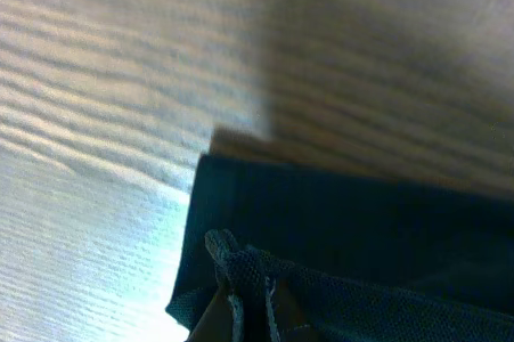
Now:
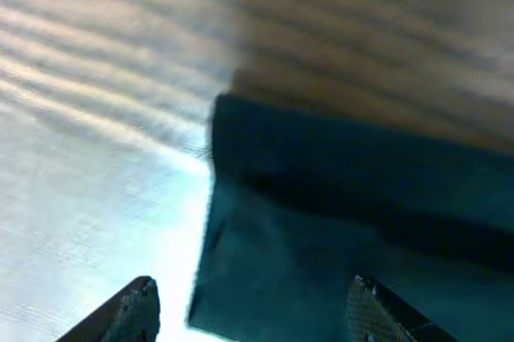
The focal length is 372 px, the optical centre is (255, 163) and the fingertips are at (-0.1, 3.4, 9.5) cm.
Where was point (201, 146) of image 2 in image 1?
[189, 184]
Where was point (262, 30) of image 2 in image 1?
[234, 104]
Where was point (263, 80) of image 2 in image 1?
[235, 137]
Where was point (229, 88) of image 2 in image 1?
[211, 143]
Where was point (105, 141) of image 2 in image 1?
[118, 182]
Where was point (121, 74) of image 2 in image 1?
[132, 133]
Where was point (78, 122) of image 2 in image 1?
[97, 168]
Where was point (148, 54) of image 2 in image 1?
[153, 119]
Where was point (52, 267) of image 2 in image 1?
[70, 281]
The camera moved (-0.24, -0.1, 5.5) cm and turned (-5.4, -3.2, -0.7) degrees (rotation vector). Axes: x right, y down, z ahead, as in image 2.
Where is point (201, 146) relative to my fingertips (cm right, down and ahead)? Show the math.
Same point in image 1: (189, 184)
Lens distortion: small
Without the rotation = (189, 184) rotated by (5.4, 3.2, 0.7) degrees = (210, 148)
Disparity in x = 210 - 201 = 9 px, too small to triangulate
Depth ~ 14.2 cm
Right of the camera = (x - centre x) * depth / focal length = (201 - 255) * 14.2 / 372 = -2.1 cm
Down from the camera = (y - centre y) * depth / focal length = (146 - 163) * 14.2 / 372 = -0.6 cm
From the fingertips = (right, down, depth) - fingertips = (-2.1, -0.6, 14.2) - (-0.1, 3.4, 9.5) = (-2.0, -4.0, 4.7) cm
Between the fingers? no
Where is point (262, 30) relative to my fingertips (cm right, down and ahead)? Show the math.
Same point in image 1: (234, 104)
Lens distortion: small
Without the rotation = (234, 104) rotated by (5.4, 3.2, 0.7) degrees = (256, 67)
Disparity in y = 67 - 30 = 37 px
Pixels from centre = 67 - 163 = -96 px
Depth = (focal length * move down - pixels from centre * move ahead) / disparity = (372 * (-0.1) - (-96) * 5.5) / 37 = (-37.2 - (-528)) / 37 = 490.8 / 37 = 13.3 cm
Right of the camera = (x - centre x) * depth / focal length = (262 - 255) * 13.3 / 372 = 0.3 cm
Down from the camera = (y - centre y) * depth / focal length = (30 - 163) * 13.3 / 372 = -4.8 cm
From the fingertips = (right, down, depth) - fingertips = (0.3, -4.8, 13.3) - (-0.1, 3.4, 9.5) = (0.4, -8.2, 3.8) cm
Between the fingers? no
